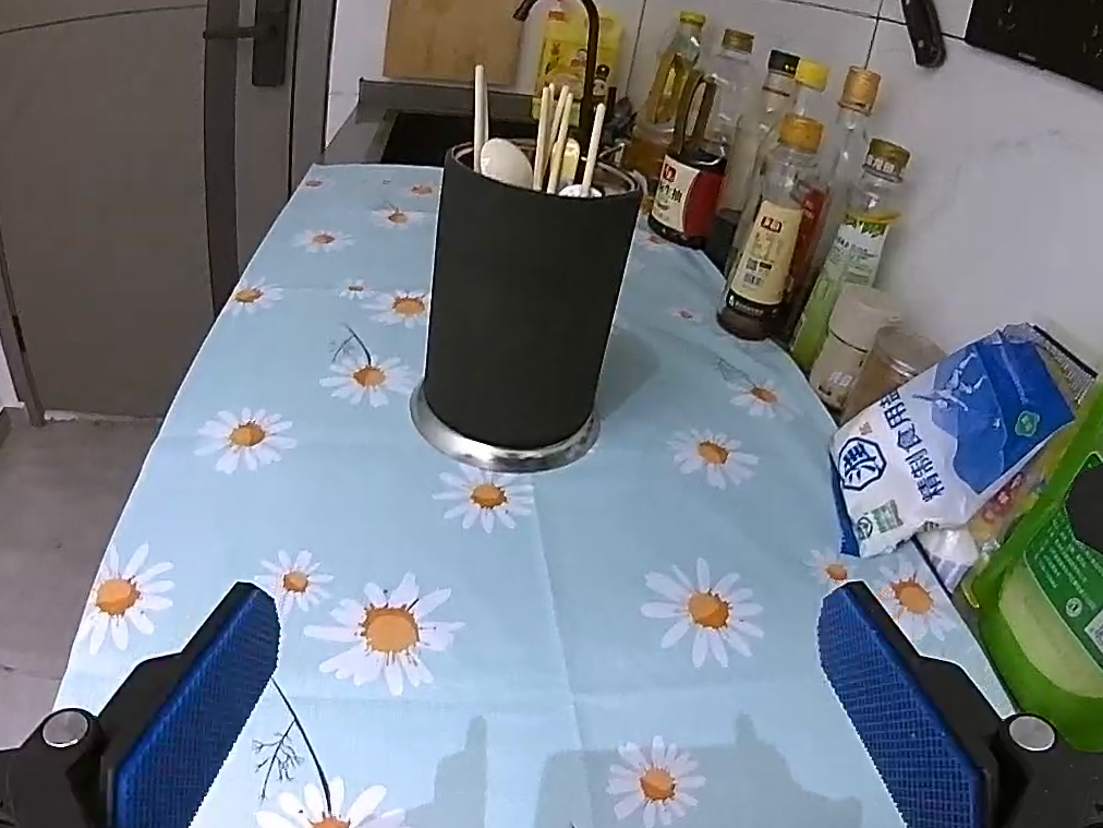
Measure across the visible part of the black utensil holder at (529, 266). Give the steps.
True size ≈ 10.0 cm
Edge pixels: (432, 290), (613, 318)
Apparent size = √((613 − 432)² + (318 − 290)²) = 183 px
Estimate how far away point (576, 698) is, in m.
0.270
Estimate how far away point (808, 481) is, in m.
0.423
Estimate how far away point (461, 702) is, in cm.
26.0
